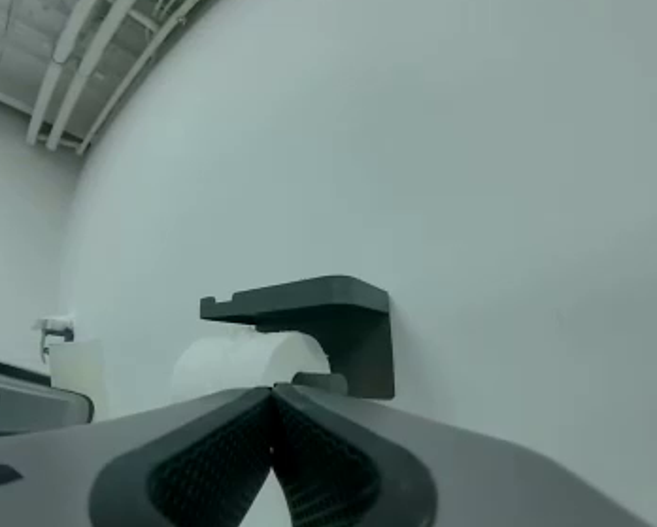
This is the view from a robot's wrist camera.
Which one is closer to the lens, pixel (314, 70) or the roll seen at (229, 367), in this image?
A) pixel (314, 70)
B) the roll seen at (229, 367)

B) the roll seen at (229, 367)

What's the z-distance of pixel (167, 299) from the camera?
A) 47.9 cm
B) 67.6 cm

A) 47.9 cm

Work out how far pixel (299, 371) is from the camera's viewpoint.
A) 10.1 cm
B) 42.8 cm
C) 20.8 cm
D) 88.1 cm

C) 20.8 cm

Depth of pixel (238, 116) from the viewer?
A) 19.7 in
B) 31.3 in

A) 19.7 in

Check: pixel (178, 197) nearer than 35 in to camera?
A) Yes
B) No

A) Yes

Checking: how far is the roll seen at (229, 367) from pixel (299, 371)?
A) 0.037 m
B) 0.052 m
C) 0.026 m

B) 0.052 m

